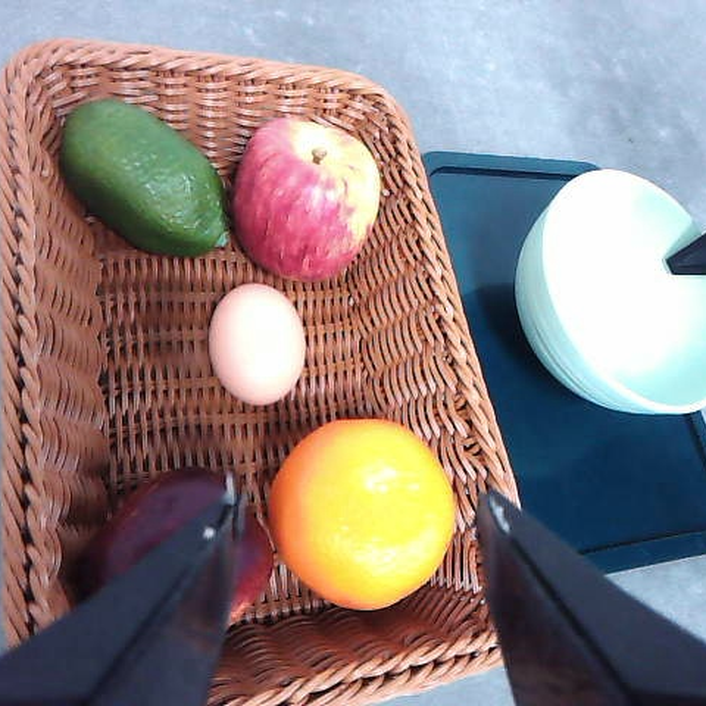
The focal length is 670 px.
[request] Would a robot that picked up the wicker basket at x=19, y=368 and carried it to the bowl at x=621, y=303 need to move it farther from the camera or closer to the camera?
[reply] Farther
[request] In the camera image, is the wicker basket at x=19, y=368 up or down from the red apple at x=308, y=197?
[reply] Down
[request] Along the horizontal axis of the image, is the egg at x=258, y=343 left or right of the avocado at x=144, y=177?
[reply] Right
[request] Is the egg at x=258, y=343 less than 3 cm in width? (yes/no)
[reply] No
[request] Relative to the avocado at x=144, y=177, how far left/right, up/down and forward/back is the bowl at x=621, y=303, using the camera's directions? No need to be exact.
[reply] 25 cm right, 5 cm down, 12 cm forward
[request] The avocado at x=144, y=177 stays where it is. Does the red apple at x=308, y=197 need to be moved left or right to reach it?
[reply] Left
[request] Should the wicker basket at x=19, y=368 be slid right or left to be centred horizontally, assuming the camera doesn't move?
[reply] Right
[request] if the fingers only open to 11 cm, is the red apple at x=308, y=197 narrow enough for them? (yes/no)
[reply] Yes
